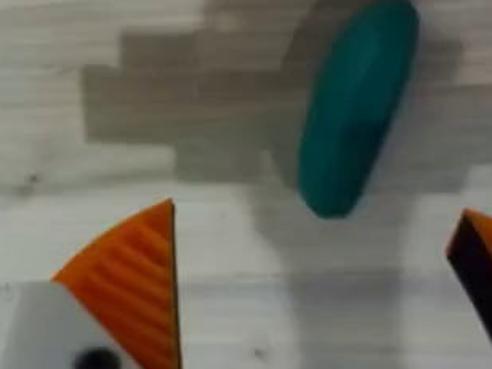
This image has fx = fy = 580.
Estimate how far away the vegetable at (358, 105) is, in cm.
20.2
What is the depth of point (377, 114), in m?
0.20
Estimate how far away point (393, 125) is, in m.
0.24
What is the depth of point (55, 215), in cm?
26.4
